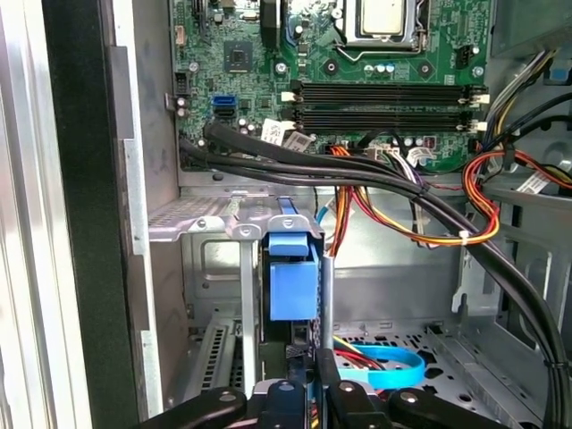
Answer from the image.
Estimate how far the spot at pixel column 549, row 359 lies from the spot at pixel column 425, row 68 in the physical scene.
around 219 millimetres

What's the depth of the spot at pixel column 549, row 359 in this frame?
around 199 millimetres

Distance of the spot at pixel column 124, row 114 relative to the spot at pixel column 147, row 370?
around 104 millimetres

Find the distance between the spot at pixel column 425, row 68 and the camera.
around 280 millimetres

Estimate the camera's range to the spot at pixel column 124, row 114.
around 129 millimetres

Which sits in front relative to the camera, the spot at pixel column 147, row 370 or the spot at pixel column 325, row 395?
the spot at pixel column 325, row 395

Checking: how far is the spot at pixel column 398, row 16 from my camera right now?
around 268 millimetres

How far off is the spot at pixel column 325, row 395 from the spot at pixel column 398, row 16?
around 272 millimetres

